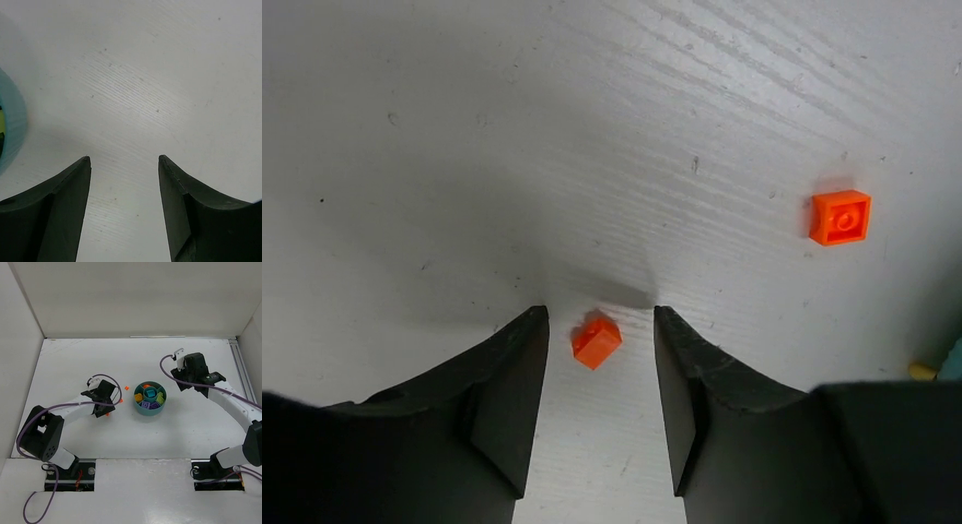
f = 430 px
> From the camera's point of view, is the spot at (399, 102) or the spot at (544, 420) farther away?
the spot at (544, 420)
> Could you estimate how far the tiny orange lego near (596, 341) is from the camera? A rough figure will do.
151 mm
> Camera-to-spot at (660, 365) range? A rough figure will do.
127 mm
